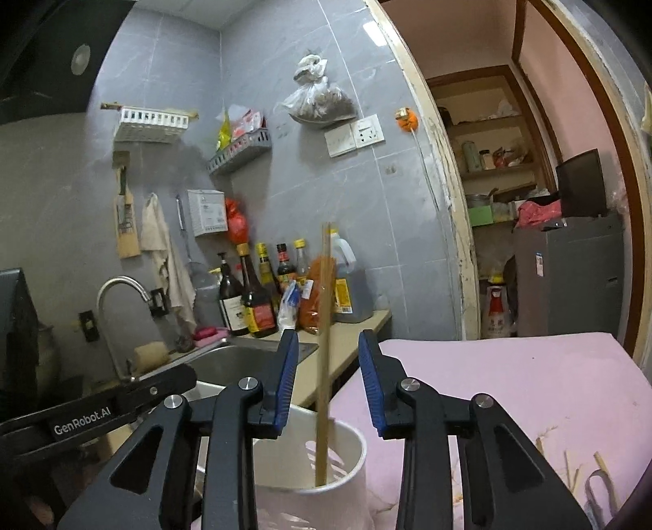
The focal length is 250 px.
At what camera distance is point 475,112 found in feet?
4.515

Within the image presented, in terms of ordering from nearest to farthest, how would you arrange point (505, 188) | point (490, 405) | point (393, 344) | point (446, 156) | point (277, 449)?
1. point (490, 405)
2. point (277, 449)
3. point (393, 344)
4. point (446, 156)
5. point (505, 188)

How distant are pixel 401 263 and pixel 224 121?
832 millimetres

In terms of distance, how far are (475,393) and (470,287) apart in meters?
0.395

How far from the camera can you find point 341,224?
71.7 centimetres

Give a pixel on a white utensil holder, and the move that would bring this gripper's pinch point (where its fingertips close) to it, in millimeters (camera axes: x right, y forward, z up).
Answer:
[346,461], offset (13, -8, -79)

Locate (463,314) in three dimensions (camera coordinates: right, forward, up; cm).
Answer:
(37.5, 59.3, -11.2)

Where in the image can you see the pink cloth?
(530, 387)

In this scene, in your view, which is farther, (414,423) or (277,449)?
(277,449)

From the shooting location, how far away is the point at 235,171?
89.3cm

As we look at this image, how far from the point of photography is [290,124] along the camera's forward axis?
0.735 metres

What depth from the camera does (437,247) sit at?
59.5 centimetres

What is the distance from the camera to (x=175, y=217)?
0.712 meters

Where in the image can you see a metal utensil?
(595, 481)

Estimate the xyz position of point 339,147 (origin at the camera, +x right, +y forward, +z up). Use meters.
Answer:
(0.047, 0.661, 0.359)

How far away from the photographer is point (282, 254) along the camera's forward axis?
2.581 ft

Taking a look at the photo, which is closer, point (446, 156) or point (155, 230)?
point (446, 156)

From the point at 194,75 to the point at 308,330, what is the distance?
1.156 m

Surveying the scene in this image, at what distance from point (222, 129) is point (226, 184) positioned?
22.2cm

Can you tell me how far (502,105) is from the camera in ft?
3.897
